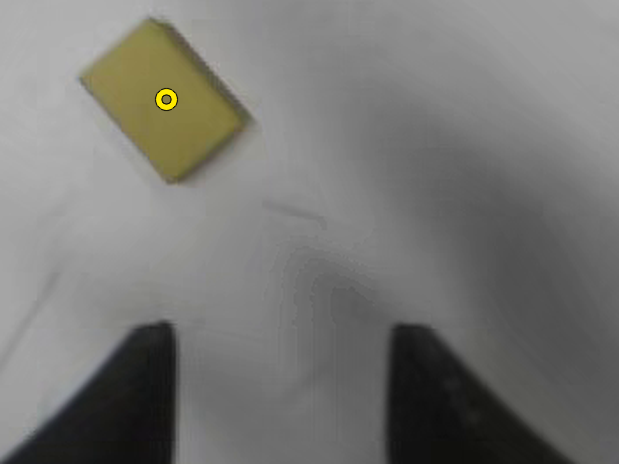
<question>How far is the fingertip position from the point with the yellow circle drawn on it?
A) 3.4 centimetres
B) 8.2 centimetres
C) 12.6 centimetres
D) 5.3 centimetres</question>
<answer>B) 8.2 centimetres</answer>
